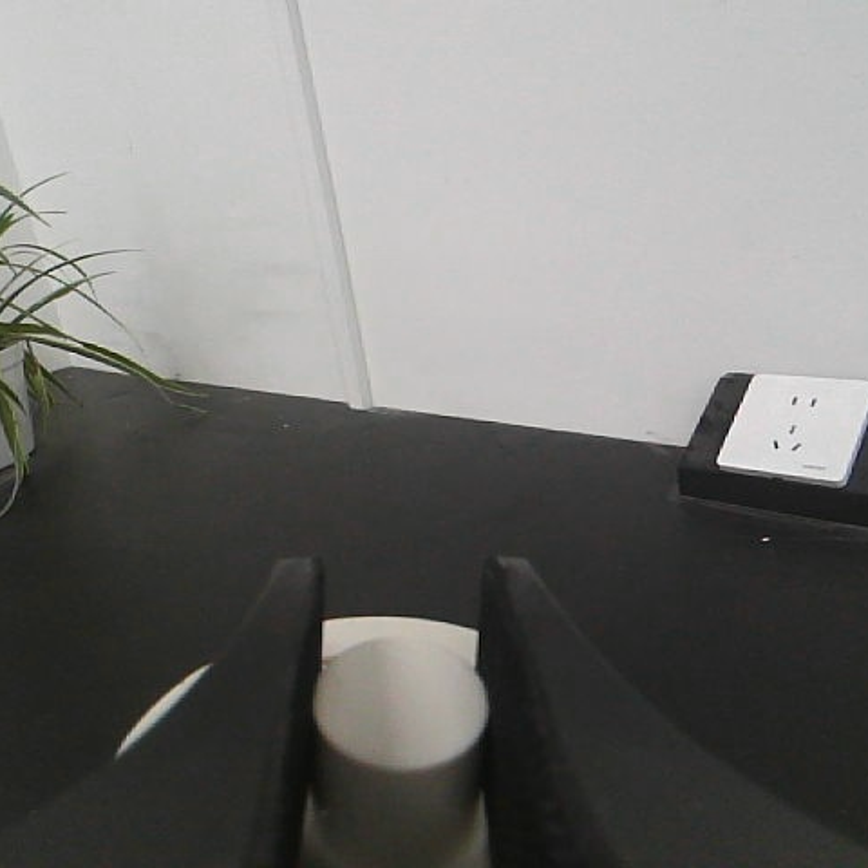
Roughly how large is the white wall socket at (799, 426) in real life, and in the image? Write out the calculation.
Real size ≈ 8.5 cm
Endpoints: (734, 417), (861, 435)
Apparent size = √((861 - 734)² + (435 - 417)²) = 128 px
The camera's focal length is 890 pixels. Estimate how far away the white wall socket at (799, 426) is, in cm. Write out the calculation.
Distance from the camera = focal length × real size / apparent size = 890 × 8.5 / 128 = 59.1 cm
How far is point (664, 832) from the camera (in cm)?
6.5
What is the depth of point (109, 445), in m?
1.044
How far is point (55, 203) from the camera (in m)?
1.401
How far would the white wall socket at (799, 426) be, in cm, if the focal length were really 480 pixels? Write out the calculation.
Distance from the camera = focal length × real size / apparent size = 480 × 8.5 / 128 = 31.9 cm
